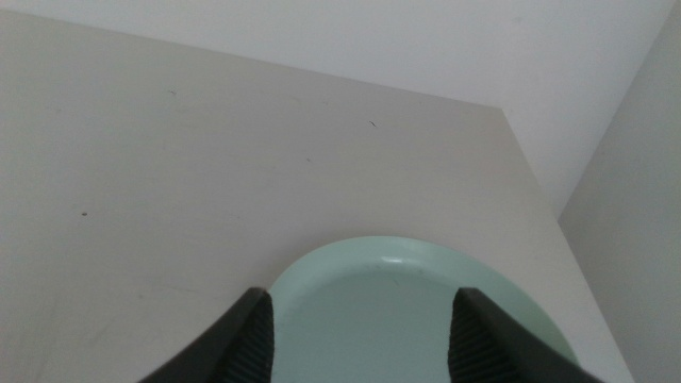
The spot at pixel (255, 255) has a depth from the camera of 33.1 centimetres.
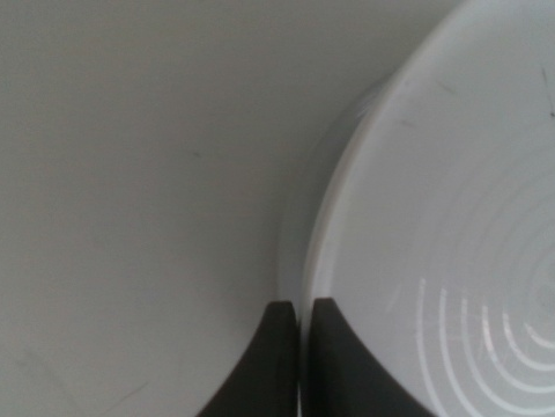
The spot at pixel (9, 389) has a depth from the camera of 20.3 centimetres.
